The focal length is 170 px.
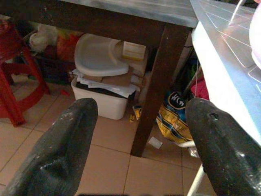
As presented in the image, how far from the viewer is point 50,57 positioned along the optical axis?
1027 mm

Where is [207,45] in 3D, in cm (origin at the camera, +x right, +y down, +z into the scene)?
(13.0, -8.8, 28.5)

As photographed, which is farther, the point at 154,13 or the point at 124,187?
the point at 124,187

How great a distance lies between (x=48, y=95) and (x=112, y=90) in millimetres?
466

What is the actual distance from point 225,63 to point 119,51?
84.1 cm

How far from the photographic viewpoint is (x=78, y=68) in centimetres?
85.8

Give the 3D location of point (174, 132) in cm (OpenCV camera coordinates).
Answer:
(21.5, 17.2, 82.8)

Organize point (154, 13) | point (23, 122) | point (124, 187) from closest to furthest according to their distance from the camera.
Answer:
point (154, 13)
point (124, 187)
point (23, 122)

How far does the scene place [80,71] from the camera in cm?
85.6

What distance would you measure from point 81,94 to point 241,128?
2.838 feet

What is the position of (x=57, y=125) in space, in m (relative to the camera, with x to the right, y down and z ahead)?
(-0.030, 0.011, 0.068)

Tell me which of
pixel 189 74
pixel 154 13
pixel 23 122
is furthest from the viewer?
pixel 189 74

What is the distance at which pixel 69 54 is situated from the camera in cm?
100.5

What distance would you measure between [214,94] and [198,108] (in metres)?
0.15

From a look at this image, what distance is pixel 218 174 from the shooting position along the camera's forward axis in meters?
0.07

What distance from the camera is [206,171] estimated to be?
0.07 meters

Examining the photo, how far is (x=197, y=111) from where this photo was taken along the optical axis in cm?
8.9

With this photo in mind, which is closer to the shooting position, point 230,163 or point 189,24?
point 230,163

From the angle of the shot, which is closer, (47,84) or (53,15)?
(53,15)

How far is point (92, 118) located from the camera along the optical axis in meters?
0.09

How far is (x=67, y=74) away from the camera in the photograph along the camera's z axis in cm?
106.5

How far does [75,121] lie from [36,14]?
473 millimetres

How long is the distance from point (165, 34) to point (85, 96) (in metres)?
0.60
